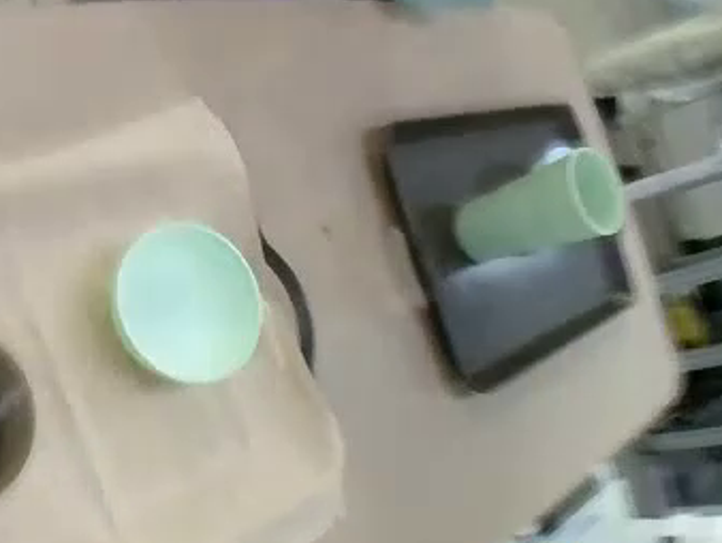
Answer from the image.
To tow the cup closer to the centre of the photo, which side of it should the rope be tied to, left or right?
left
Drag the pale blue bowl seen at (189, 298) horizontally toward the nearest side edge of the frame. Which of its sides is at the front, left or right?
left
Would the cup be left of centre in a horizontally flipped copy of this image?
yes
